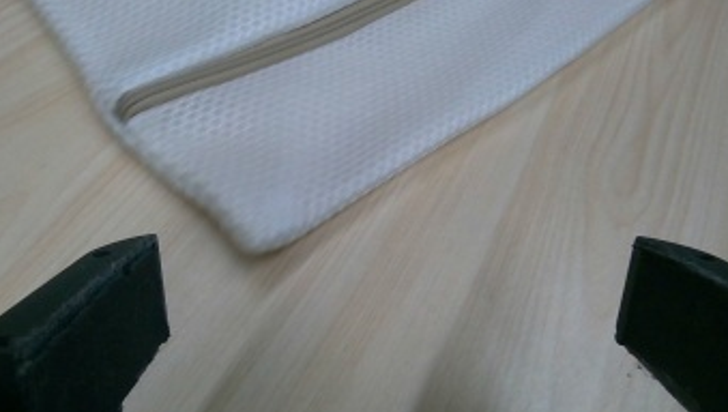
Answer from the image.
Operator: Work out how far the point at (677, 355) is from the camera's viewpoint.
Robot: 0.078m
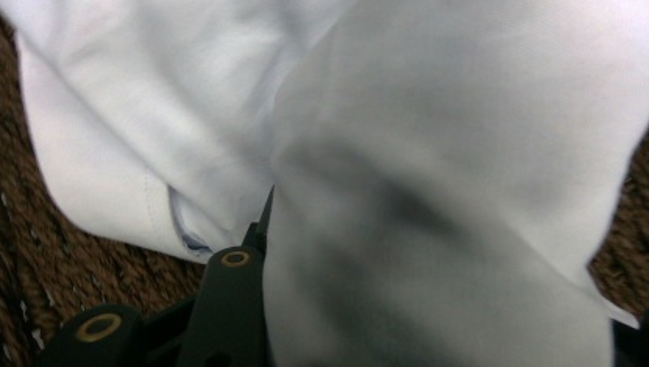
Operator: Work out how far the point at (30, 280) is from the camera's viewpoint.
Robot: 0.127m
